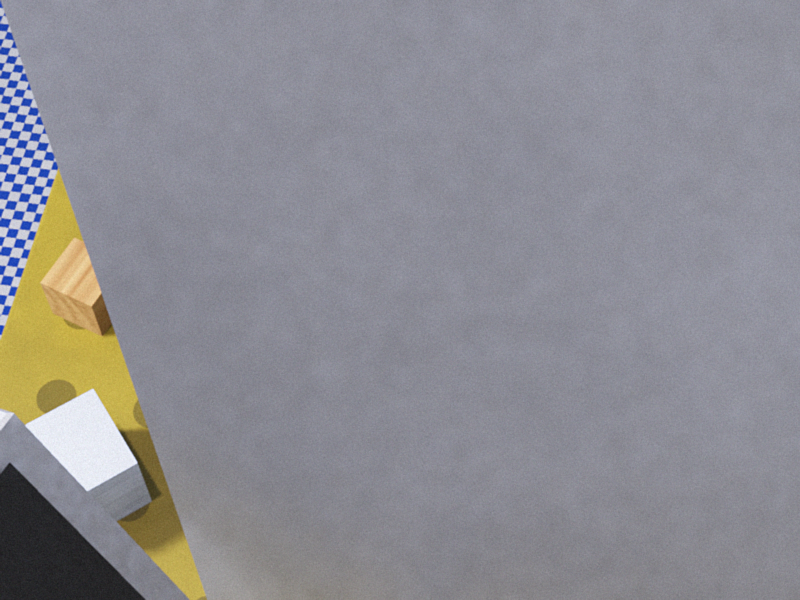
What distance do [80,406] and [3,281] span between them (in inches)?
35.83

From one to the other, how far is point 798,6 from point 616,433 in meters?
0.141

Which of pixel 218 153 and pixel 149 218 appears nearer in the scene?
pixel 218 153

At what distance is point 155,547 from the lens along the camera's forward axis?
49.7 cm

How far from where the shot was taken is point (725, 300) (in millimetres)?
257

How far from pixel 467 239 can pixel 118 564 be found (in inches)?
6.31

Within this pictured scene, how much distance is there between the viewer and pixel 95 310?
20.76 inches

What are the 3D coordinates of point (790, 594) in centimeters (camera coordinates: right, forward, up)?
(11.1, 38.2, -8.3)

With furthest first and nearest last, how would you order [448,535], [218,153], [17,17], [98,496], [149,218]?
[98,496] > [448,535] > [149,218] > [218,153] > [17,17]

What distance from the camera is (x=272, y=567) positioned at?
421 millimetres

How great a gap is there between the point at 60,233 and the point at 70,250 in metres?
0.036

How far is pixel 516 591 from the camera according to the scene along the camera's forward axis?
41.0 centimetres

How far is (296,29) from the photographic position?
207mm

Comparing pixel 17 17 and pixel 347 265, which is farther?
pixel 347 265

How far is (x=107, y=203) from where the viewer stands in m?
0.256

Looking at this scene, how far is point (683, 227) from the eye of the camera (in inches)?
9.38

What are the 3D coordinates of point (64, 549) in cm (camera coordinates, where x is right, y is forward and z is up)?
(-8.5, 34.1, -6.3)
